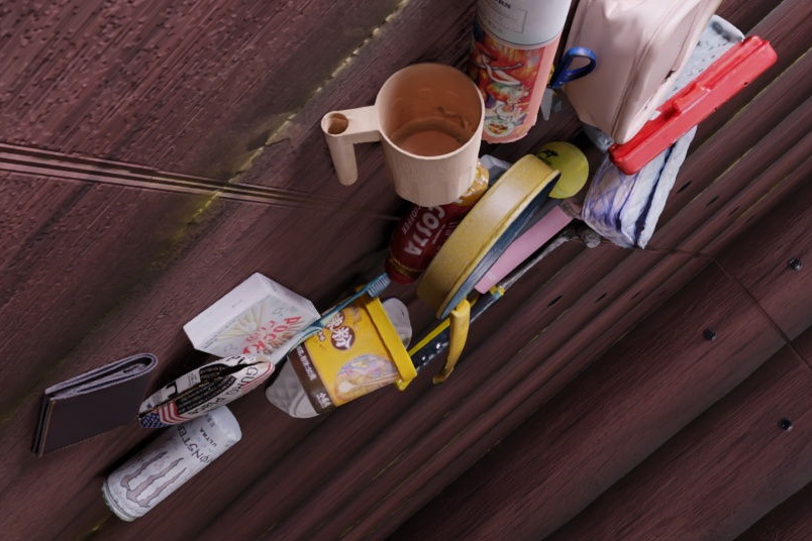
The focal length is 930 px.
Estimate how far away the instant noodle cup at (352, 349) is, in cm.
101.8
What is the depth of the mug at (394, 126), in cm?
74.7
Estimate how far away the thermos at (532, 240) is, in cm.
115.0
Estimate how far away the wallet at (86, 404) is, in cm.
82.9
